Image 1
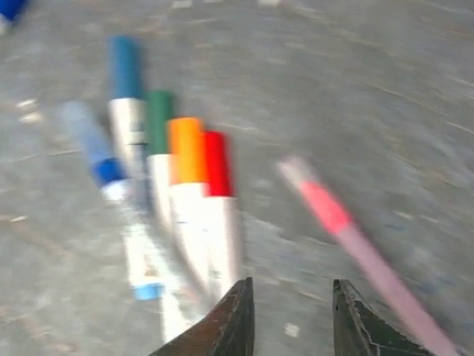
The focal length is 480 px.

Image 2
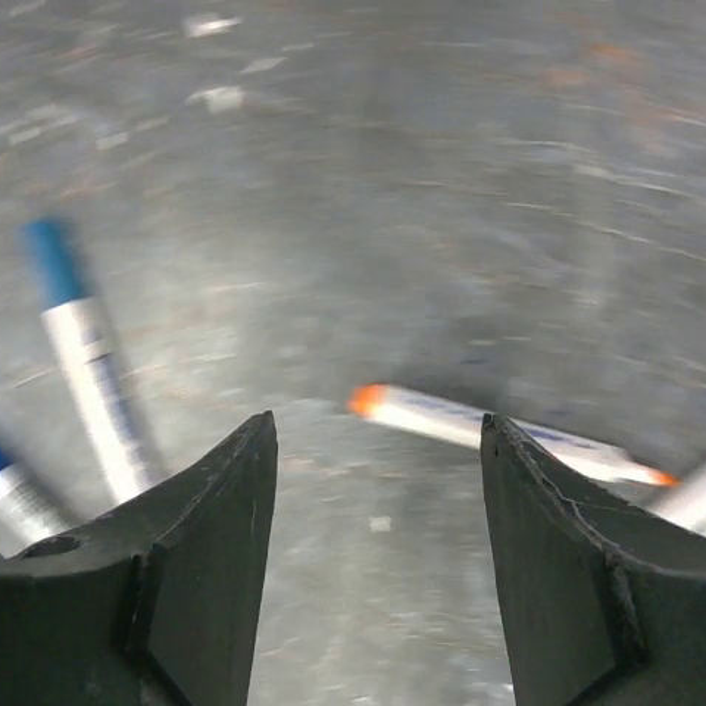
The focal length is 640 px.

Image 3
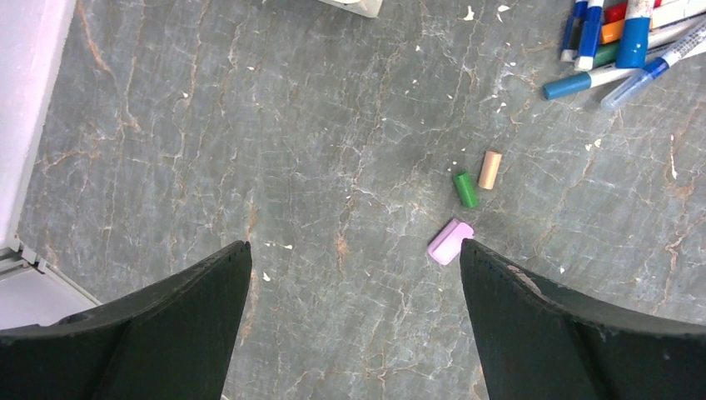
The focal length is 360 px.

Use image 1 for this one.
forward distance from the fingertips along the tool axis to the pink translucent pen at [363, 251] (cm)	4.9
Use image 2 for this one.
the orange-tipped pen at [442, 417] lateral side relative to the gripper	right
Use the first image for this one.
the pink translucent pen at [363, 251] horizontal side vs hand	right
